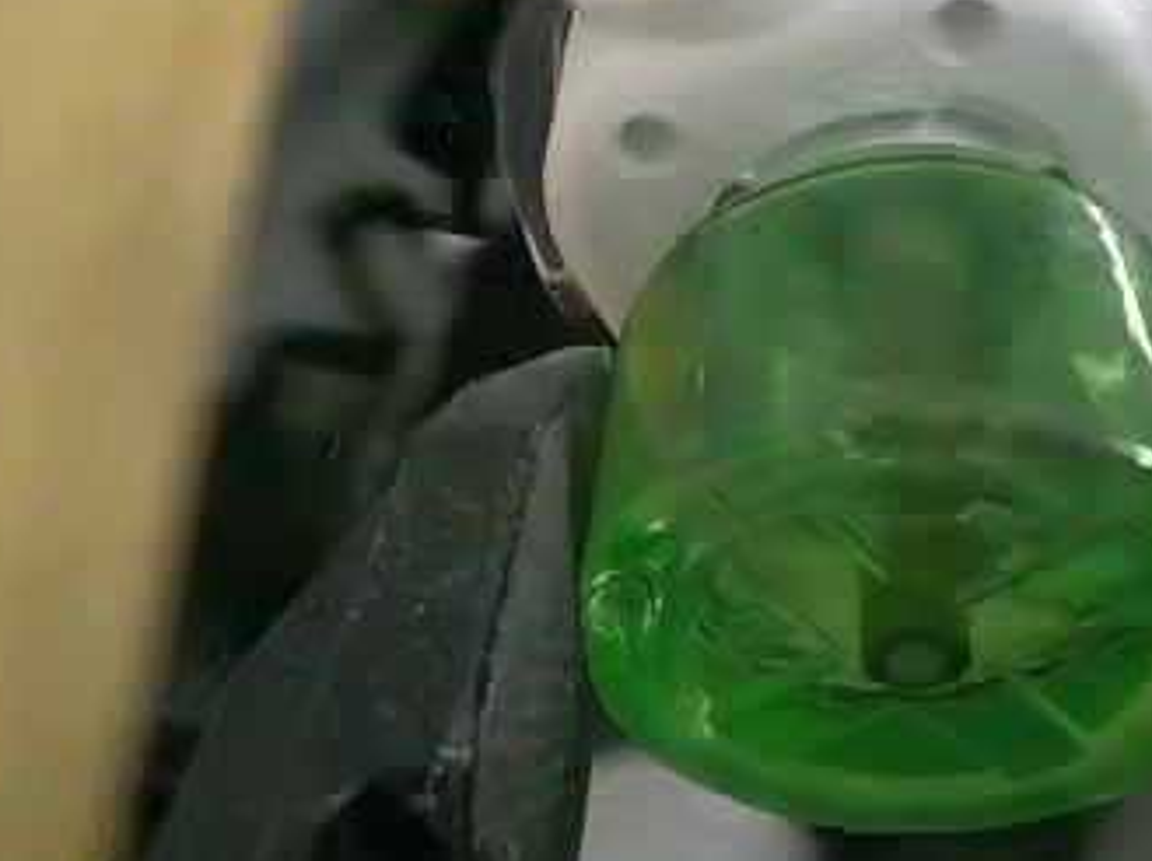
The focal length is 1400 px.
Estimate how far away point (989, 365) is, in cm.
7.7
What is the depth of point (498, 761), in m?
0.063
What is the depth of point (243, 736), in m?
0.061
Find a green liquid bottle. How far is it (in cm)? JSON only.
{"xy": [933, 572], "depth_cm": 8.0}
